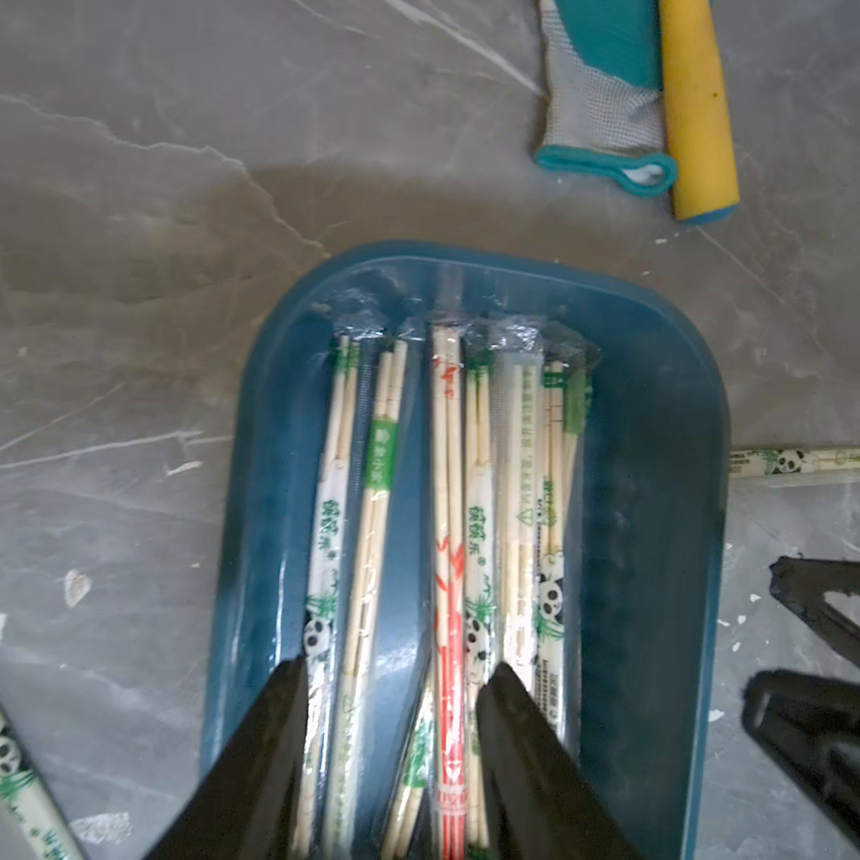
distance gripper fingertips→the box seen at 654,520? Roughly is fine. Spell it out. fourteen centimetres
